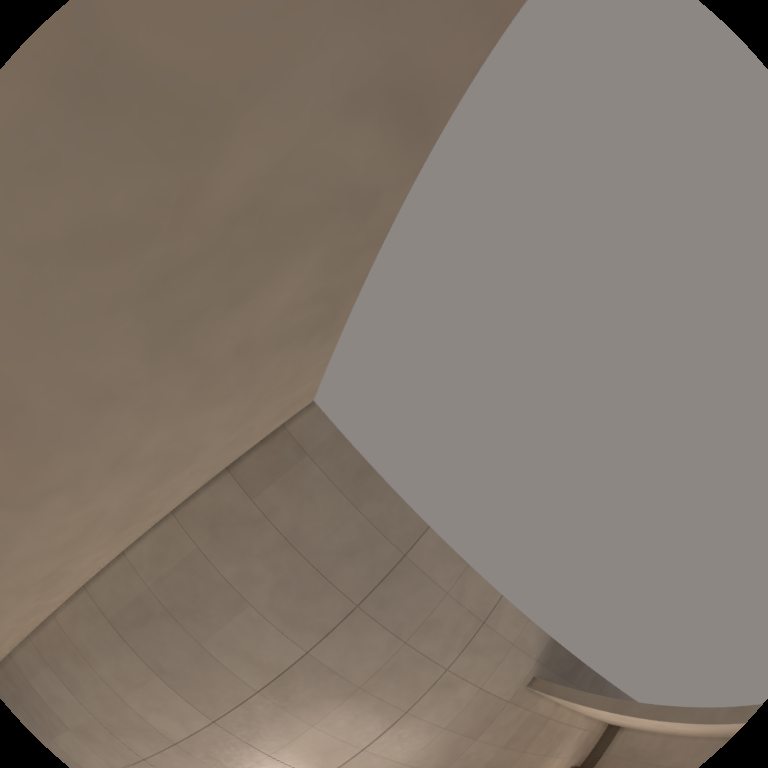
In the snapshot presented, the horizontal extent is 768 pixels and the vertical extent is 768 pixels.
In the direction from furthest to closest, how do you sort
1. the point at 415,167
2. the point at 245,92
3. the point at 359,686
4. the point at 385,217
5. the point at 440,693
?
the point at 440,693
the point at 359,686
the point at 385,217
the point at 415,167
the point at 245,92

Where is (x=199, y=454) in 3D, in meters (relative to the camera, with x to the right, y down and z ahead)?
(-0.863, 0.330, 1.190)

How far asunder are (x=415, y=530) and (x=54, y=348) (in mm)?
2205

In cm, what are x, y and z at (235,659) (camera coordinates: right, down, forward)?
(-94.9, 176.1, 115.7)

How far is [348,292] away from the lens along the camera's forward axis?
3.566 feet

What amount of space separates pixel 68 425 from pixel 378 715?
8.410 feet

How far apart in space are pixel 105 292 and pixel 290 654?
2149 mm

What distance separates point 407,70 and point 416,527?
7.721ft

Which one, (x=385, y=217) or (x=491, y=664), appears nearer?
(x=385, y=217)

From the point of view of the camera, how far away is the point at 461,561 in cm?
200.3

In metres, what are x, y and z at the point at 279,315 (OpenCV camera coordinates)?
(-0.315, -0.206, 0.848)

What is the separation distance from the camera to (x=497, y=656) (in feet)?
5.523

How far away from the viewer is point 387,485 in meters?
2.081

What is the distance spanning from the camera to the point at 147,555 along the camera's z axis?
125.5cm

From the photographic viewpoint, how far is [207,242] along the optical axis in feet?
1.404

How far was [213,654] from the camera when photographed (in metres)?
1.118

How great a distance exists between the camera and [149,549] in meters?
1.279

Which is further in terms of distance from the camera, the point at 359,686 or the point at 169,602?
the point at 359,686

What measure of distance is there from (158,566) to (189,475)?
79.2 centimetres

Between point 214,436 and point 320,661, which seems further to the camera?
point 320,661

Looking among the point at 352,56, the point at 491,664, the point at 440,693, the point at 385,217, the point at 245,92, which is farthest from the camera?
the point at 491,664

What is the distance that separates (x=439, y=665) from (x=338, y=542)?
1.345m

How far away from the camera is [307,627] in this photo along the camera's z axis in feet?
4.731
